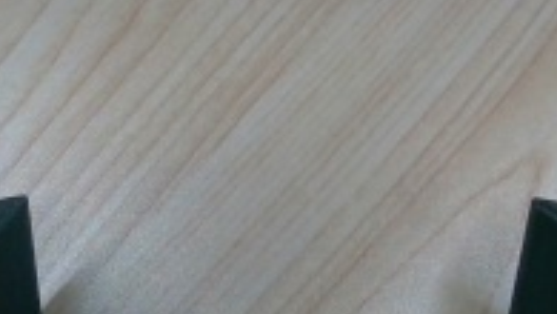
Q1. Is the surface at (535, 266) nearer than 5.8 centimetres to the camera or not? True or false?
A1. False

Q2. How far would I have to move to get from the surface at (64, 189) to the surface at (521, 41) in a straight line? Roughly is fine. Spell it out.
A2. Ten centimetres

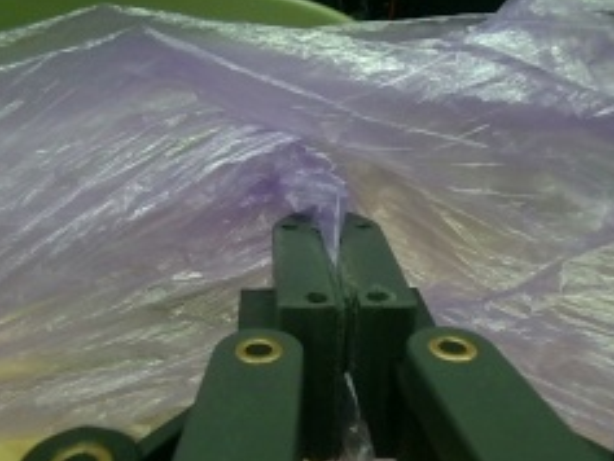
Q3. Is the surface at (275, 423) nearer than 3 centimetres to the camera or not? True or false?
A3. False

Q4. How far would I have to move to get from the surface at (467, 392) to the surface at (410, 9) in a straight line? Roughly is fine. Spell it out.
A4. Two hundred nine centimetres

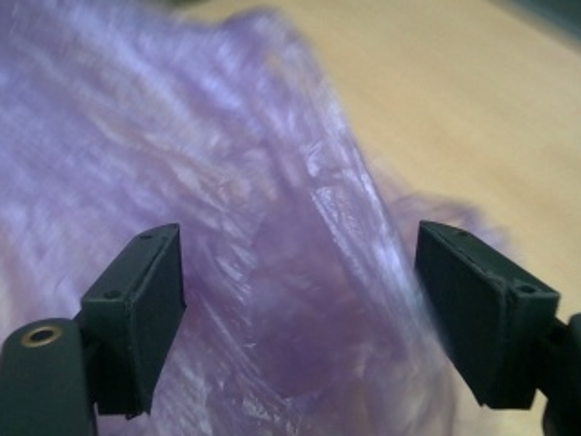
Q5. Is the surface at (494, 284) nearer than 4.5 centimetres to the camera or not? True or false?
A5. False

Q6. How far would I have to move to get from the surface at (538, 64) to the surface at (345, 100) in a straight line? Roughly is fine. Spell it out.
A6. Twenty-one centimetres

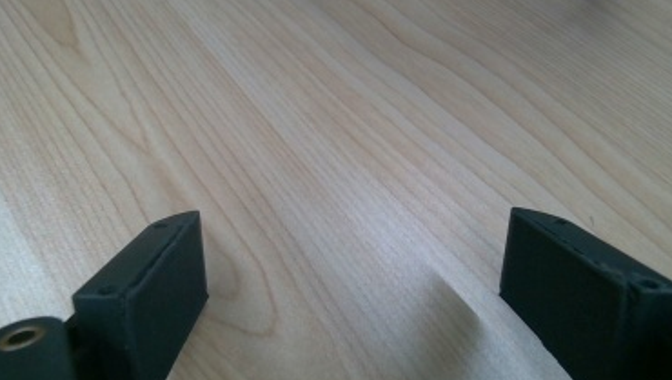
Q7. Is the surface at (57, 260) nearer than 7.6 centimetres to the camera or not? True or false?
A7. False

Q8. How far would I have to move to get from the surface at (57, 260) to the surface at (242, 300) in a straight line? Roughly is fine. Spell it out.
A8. Five centimetres

